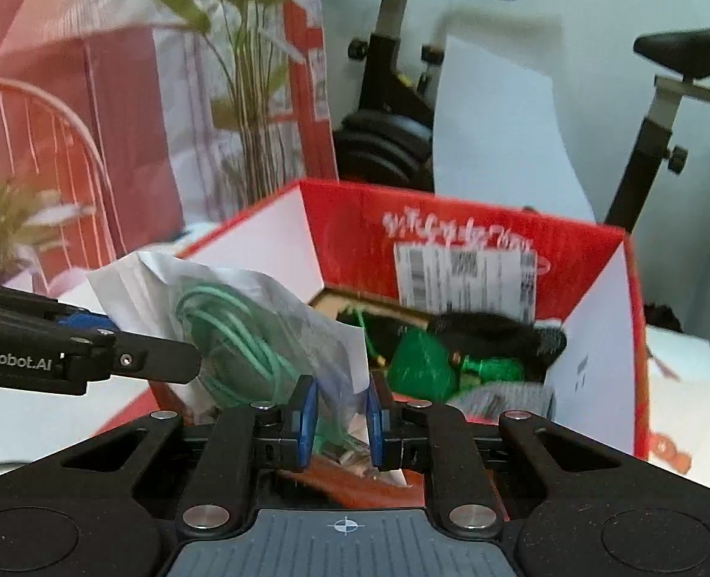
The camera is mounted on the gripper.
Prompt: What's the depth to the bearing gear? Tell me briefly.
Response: No bearing gear in view, so I can't say.

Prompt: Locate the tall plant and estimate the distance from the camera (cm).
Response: <241, 36>, 65.0cm

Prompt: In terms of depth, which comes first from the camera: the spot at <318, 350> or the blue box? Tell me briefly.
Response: I can't see the blue box here.

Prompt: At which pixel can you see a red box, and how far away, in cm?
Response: <629, 278>, 26.6cm

